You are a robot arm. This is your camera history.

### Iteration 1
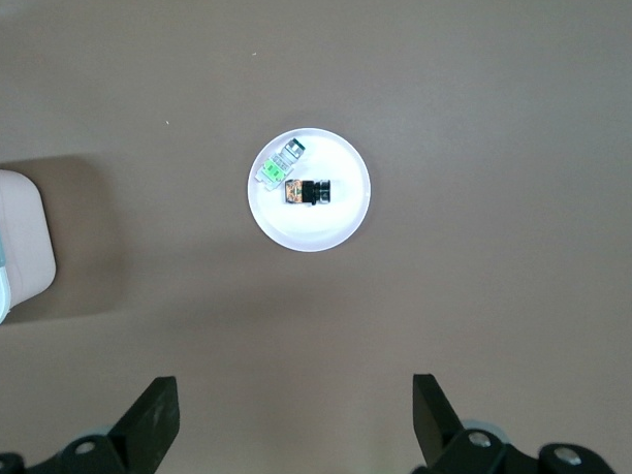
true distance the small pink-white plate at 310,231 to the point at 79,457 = 53.1 centimetres
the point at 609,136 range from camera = 58.8 centimetres
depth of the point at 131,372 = 67.2 centimetres

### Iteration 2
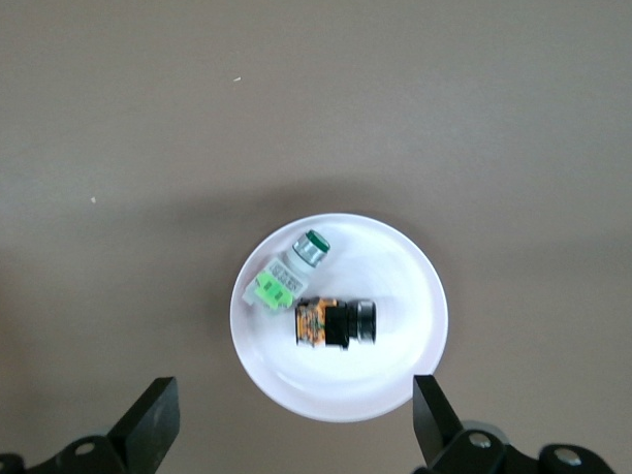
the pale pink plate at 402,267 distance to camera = 34.1 centimetres

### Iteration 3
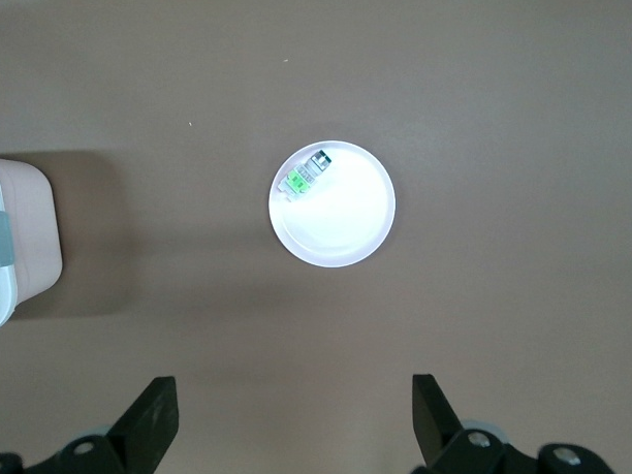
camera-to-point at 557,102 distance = 57.0 centimetres
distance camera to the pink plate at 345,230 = 60.3 centimetres
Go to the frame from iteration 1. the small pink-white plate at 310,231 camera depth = 62.5 centimetres
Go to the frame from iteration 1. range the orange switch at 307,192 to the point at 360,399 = 35.3 centimetres
